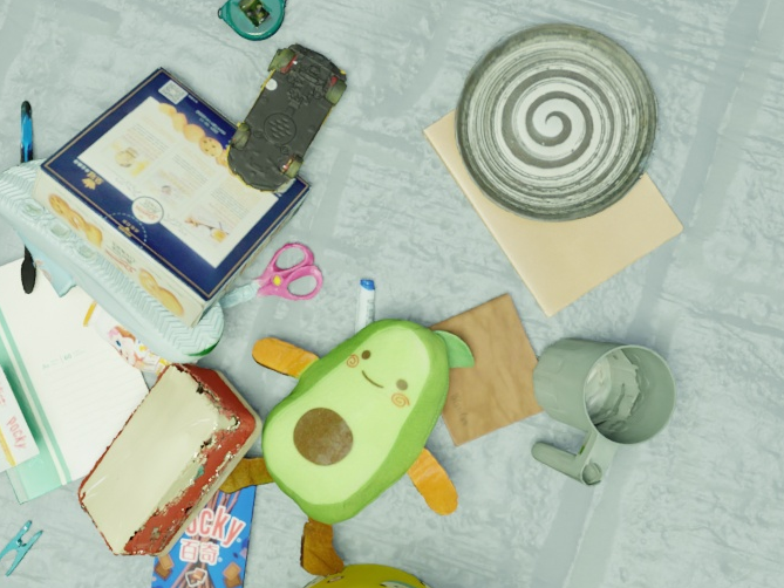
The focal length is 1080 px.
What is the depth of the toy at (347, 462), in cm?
93.9
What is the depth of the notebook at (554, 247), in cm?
98.1
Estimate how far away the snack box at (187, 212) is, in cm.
93.5
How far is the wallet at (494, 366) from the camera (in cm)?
98.3
